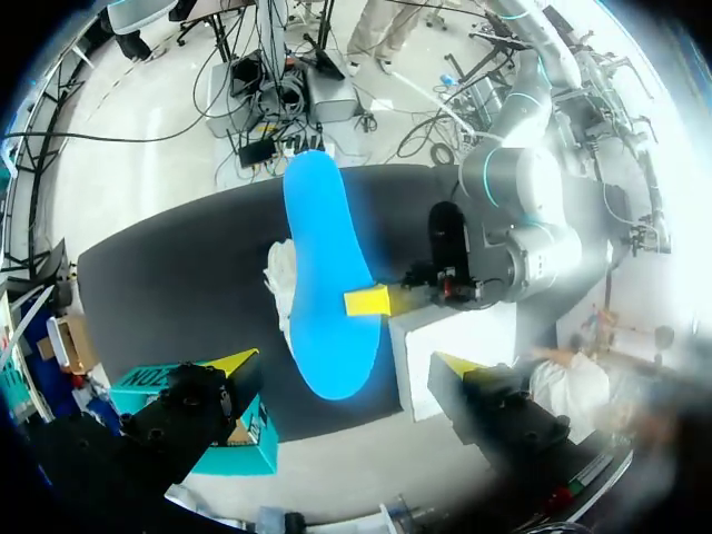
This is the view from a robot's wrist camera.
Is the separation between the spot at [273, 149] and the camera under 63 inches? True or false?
true
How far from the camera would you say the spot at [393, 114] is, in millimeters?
1324 millimeters
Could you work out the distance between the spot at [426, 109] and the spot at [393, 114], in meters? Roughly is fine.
0.30 meters
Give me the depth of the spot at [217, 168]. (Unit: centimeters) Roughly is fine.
108 centimeters
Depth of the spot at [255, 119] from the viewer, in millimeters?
998 millimeters
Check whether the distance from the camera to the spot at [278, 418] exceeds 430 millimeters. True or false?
true
